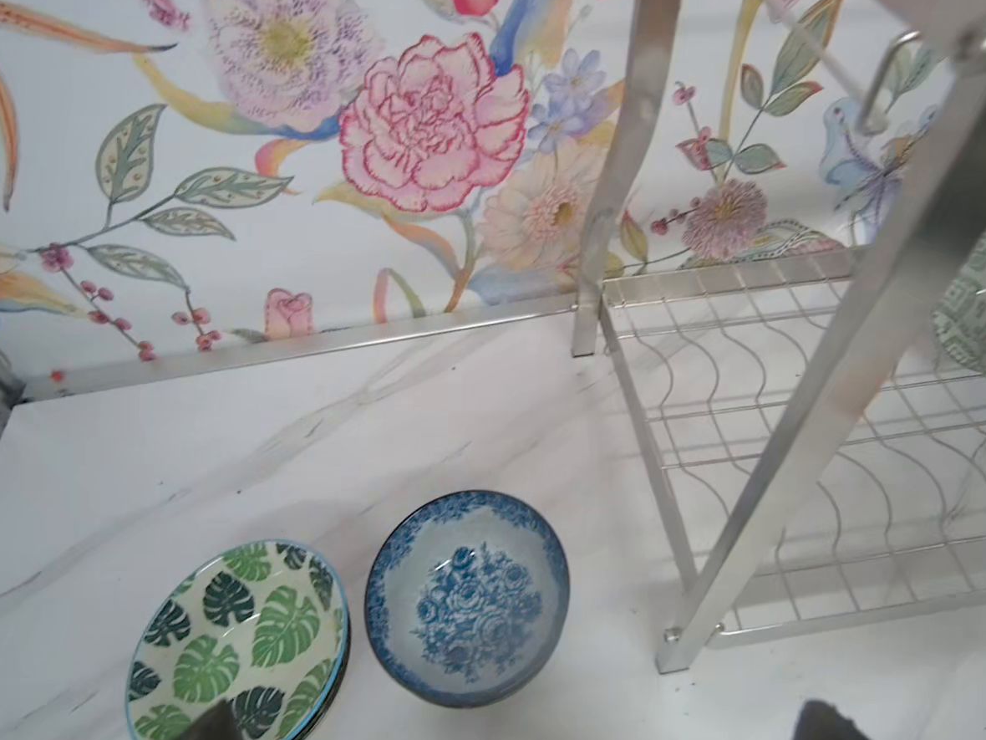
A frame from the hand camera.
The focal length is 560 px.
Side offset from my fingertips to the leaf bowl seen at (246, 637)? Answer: Left: 17.2 centimeters
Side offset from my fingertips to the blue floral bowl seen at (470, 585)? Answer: Left: 3.3 centimeters
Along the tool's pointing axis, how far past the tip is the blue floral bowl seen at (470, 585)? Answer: 21.8 centimeters
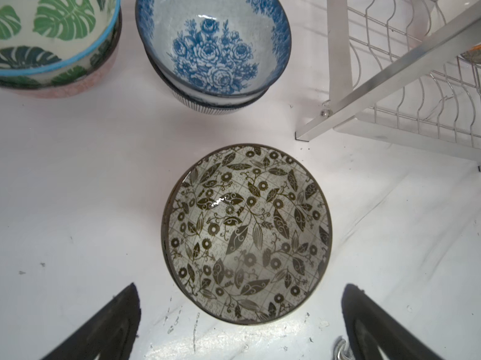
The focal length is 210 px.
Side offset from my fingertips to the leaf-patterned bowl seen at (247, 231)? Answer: Right: 0.5 centimeters
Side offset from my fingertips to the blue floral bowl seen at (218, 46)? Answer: Left: 2.2 centimeters
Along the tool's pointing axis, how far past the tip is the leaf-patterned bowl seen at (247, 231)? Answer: 8.6 centimeters
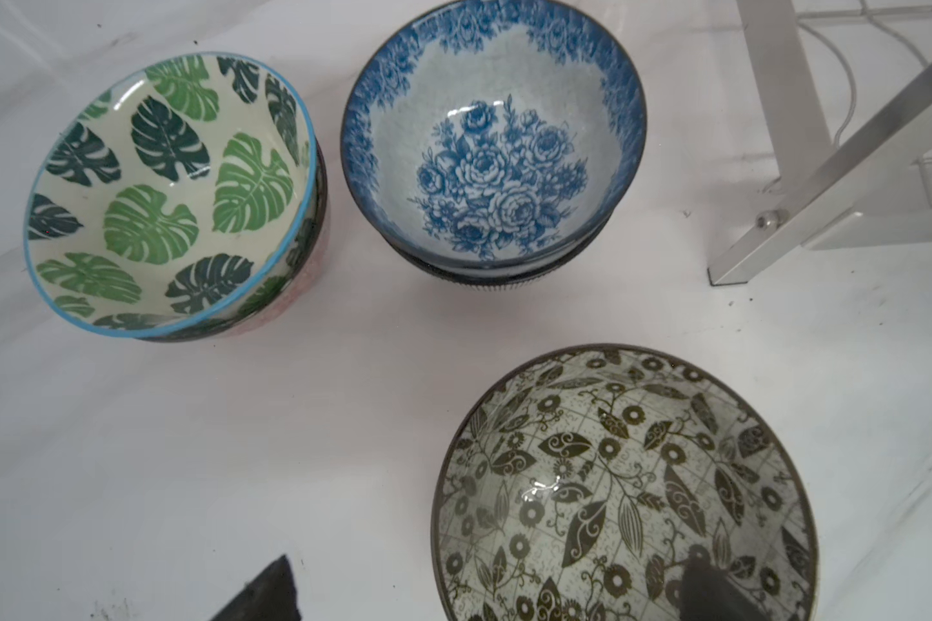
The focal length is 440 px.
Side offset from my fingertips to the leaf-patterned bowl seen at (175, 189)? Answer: Left: 15.3 centimeters
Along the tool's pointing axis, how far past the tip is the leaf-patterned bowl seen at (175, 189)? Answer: 15.8 centimeters
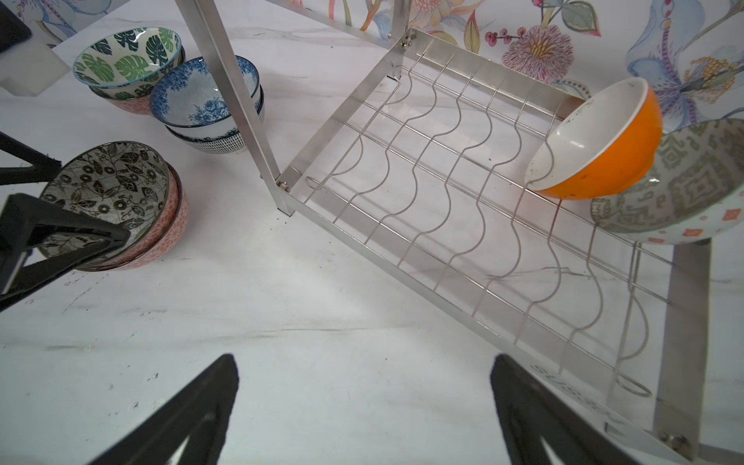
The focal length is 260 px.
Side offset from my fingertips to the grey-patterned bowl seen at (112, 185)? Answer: Left: 25.4 centimeters
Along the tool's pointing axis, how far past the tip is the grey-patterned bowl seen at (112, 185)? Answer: 18.4 centimeters
